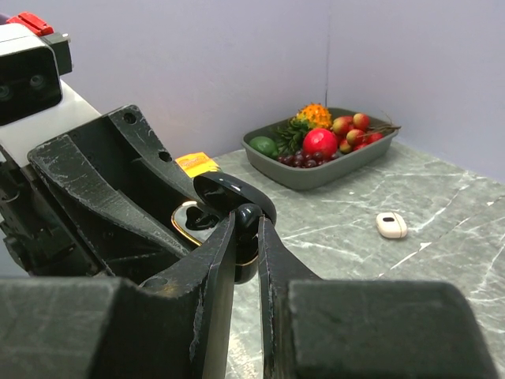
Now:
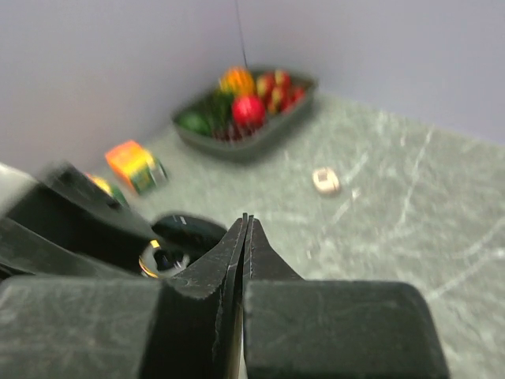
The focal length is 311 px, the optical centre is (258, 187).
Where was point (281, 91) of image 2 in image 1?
[357, 132]
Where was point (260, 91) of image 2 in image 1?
[336, 129]
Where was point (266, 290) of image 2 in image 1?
on the gripper
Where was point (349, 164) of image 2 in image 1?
[422, 214]
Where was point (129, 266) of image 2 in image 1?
[159, 218]
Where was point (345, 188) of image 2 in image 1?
[412, 236]
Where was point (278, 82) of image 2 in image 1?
[356, 122]
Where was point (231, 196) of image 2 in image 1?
[285, 220]
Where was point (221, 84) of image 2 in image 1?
[298, 117]
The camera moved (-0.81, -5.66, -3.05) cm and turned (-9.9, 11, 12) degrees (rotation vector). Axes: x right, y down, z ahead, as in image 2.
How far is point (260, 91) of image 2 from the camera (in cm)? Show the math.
Same point in image 1: (336, 129)
Lens distortion: small
Corrected for the turn = (336, 129) rotated by (9.9, -11, -12) degrees = (258, 64)
Shift in y = 64 - 91 = -27 px
Pixels from centre = 64 - 187 = -123 px
Depth = (focal length · move down - pixels from centre · move ahead) / shift = (311 · (-5.66) - (-123) · (-3.05)) / (-27) = (-1760.26 - 375.15) / (-27) = -2135.41 / (-27) = 79.1 cm
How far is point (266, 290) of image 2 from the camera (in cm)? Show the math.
Same point in image 1: it moves with the camera, so can't triangulate
Estimated depth ≈ 3.3 cm
